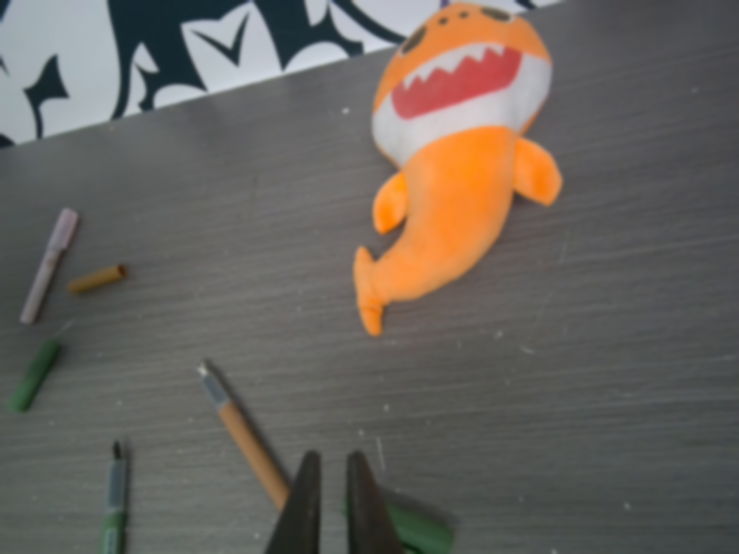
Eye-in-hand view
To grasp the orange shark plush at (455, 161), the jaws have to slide right.
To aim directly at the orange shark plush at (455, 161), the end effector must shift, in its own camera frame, up.
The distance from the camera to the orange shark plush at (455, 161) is 20.1 cm.
